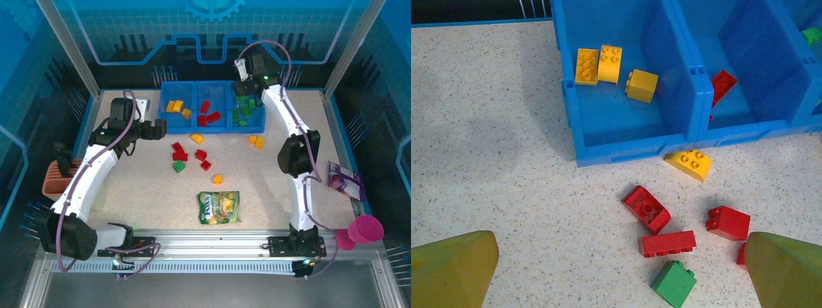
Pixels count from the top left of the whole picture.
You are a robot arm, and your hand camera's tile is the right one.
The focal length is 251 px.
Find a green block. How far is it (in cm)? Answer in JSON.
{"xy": [673, 282], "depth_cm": 27.8}
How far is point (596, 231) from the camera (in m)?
0.321
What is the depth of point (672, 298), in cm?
27.2
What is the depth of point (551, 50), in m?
0.421
